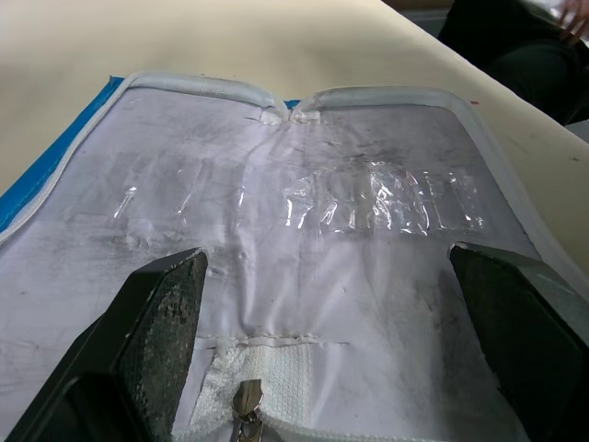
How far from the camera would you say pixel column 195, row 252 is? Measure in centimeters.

Around 9.3 cm.

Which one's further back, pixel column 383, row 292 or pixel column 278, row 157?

Pixel column 278, row 157.

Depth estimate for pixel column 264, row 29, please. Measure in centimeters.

Around 29.1 cm.

